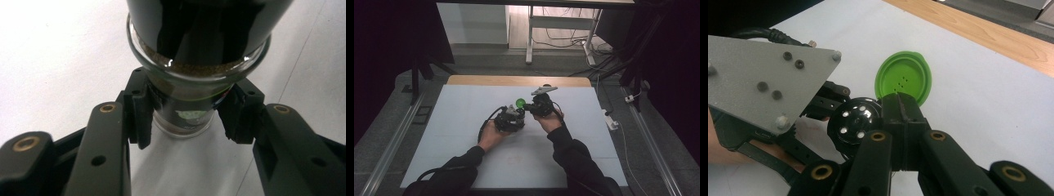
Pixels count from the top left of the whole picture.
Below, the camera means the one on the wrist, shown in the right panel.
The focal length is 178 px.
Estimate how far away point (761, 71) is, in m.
0.08
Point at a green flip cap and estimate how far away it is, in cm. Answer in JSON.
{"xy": [904, 77], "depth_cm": 10.4}
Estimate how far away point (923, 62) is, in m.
0.11
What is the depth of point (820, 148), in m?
0.22
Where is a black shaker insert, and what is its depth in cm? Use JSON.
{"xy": [856, 118], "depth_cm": 11.3}
